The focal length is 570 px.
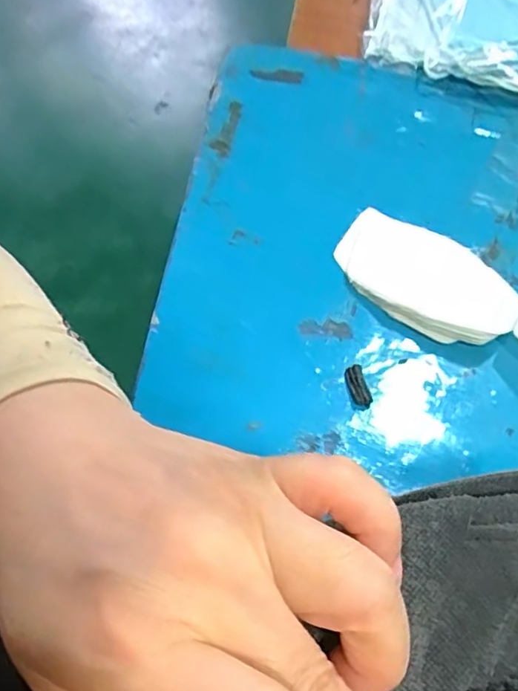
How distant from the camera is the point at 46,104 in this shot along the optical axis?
2.007 meters

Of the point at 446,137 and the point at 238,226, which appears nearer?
the point at 238,226

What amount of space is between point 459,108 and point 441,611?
35.6 centimetres

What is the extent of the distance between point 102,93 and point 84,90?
84 mm

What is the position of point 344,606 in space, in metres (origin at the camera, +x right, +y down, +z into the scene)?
(0.020, 0.060, 0.121)

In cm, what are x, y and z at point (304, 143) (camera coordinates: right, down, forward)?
(3.0, -11.8, 37.9)

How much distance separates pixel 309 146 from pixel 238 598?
313 mm

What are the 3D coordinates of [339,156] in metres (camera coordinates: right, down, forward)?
(0.051, -0.110, 0.374)

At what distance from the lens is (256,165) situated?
1.214ft

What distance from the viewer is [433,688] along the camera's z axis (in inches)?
5.62

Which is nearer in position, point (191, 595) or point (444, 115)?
point (191, 595)

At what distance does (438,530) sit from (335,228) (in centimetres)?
21.8

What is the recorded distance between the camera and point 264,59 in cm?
42.4

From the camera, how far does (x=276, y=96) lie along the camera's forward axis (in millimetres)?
407

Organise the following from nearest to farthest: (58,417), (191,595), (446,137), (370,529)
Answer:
(191,595), (370,529), (58,417), (446,137)

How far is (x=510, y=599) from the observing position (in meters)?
0.154

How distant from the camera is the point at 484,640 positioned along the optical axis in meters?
0.150

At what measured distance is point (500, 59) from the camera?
400 mm

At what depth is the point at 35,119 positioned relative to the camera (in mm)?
2034

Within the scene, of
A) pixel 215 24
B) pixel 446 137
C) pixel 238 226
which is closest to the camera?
pixel 238 226

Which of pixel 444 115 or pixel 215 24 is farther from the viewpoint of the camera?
pixel 215 24

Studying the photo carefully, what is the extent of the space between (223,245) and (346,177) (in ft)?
0.288

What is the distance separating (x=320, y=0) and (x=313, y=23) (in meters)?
0.026
